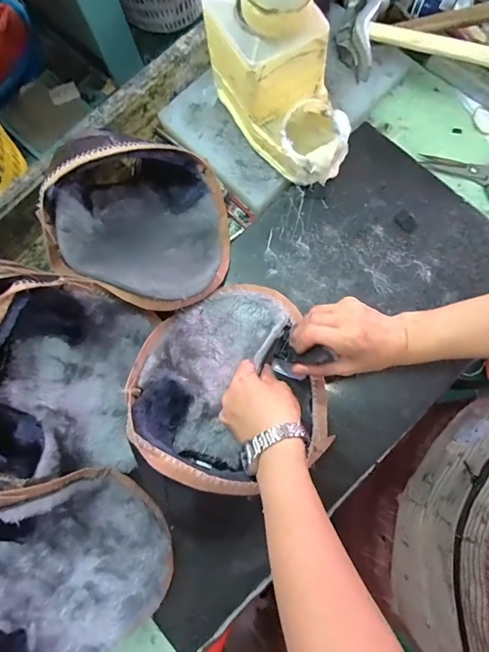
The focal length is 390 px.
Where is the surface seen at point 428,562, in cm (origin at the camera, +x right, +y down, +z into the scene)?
(19.0, 24.5, 40.2)

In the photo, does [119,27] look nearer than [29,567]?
No

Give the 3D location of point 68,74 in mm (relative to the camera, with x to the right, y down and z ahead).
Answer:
(-634, -909, 1400)

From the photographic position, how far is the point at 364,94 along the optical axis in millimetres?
535

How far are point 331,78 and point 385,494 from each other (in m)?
0.591

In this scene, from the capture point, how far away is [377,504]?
0.571 metres

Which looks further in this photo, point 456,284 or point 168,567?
point 456,284

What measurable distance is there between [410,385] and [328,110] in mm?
340

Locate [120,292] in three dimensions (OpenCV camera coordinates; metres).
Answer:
(-0.131, -0.035, 0.412)

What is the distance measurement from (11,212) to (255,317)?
0.334 meters

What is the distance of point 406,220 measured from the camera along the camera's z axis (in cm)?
48.4

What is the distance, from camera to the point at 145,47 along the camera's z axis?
1.408 meters

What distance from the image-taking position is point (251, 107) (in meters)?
0.455

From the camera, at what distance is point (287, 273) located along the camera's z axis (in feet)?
1.590

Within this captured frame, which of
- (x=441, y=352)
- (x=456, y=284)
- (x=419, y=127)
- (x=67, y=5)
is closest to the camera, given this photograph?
(x=441, y=352)

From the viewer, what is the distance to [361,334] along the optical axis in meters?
0.358

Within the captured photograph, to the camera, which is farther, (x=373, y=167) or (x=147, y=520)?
(x=373, y=167)

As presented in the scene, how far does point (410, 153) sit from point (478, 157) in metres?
0.096

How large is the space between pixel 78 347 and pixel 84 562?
0.219 meters

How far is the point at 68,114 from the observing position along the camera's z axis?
1304 millimetres

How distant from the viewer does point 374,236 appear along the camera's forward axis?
0.484 metres

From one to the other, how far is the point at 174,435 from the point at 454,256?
1.286ft

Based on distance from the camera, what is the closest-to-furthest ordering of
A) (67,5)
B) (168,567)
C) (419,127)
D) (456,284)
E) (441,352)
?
(441,352) → (168,567) → (456,284) → (419,127) → (67,5)
